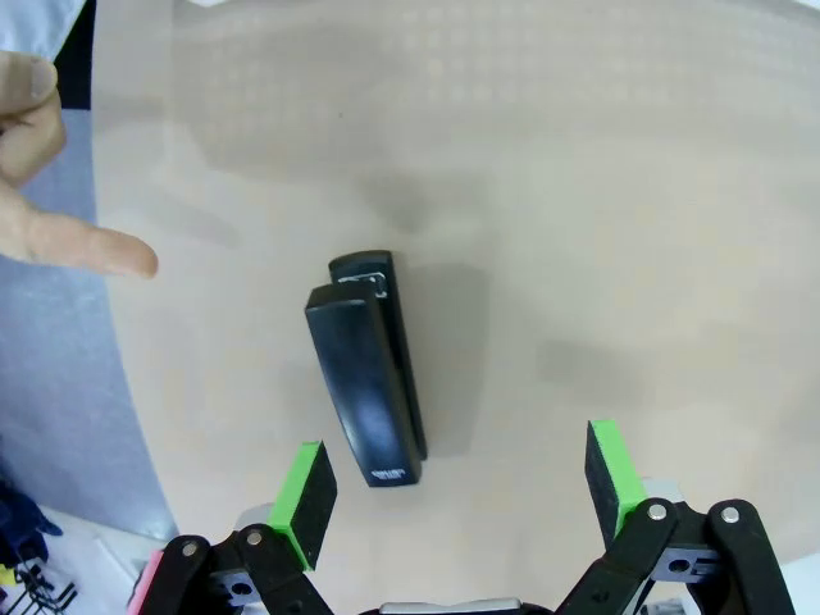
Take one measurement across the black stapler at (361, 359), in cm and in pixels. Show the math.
Real size: about 12.0 cm
Opposite edges: (343, 256), (385, 485)
Apparent size = sqrt((385 - 343)^2 + (485 - 256)^2) = 233 px
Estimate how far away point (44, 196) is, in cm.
121.5
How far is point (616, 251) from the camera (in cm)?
22.5
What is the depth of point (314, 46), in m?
0.211
